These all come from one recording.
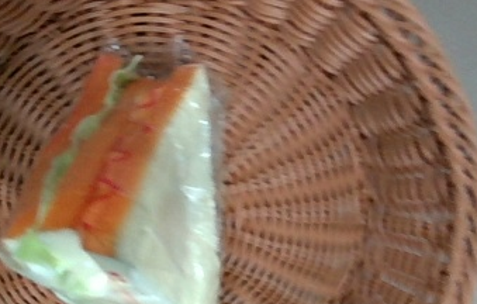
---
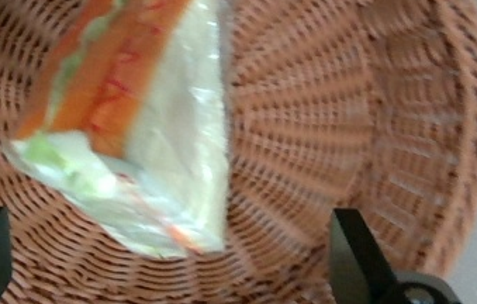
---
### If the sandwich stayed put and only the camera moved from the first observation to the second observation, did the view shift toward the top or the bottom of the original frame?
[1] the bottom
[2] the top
[1] the bottom

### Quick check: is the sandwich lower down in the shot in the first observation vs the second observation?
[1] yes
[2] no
[1] yes

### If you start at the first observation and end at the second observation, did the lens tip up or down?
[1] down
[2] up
[1] down

